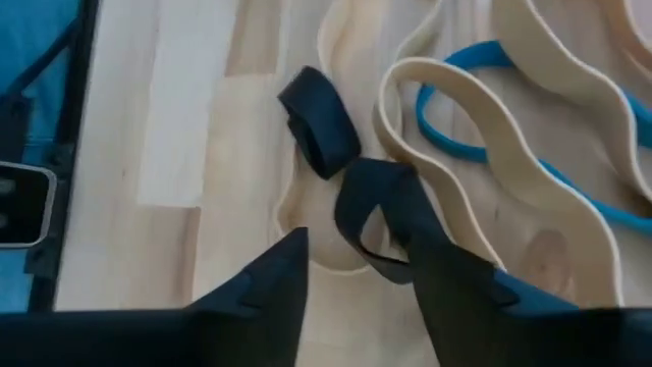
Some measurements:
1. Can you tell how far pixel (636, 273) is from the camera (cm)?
11.1
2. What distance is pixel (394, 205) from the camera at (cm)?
11.7
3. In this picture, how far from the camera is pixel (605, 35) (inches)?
4.9
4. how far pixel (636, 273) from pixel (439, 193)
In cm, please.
6.9
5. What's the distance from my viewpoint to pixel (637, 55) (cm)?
11.9
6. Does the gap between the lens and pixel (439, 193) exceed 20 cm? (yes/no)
No
